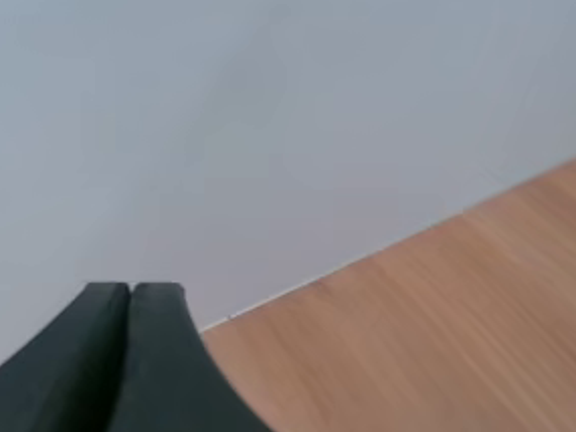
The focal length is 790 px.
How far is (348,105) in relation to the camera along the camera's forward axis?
0.54 meters

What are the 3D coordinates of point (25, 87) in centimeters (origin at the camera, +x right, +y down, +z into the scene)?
(-14.9, -7.2, 42.9)

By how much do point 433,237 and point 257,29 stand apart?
249 mm

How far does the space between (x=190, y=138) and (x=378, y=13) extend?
0.484 feet

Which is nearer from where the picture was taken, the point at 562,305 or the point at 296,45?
the point at 296,45

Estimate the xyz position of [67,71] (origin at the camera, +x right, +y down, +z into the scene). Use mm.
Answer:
(-126, -82, 435)

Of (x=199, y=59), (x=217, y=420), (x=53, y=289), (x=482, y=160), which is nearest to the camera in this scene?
(x=217, y=420)

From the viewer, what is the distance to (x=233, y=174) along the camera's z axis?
533mm

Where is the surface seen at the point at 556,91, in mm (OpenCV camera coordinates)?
(209, -99, 628)

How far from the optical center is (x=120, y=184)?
1.629ft

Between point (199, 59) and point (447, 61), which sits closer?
point (199, 59)

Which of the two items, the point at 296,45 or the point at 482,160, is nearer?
the point at 296,45

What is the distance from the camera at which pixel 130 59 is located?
448mm

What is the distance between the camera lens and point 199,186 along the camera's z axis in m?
0.53

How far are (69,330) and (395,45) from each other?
457 millimetres

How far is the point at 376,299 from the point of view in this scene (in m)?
0.60

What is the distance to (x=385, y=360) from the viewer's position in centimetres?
56.2

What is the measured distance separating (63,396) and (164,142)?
41.8 cm

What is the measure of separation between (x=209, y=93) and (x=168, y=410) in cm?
42.0

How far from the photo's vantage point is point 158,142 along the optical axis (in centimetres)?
49.0

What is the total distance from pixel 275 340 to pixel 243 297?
0.133ft

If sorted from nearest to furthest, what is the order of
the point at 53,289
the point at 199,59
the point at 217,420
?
the point at 217,420
the point at 199,59
the point at 53,289

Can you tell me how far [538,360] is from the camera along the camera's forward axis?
543mm
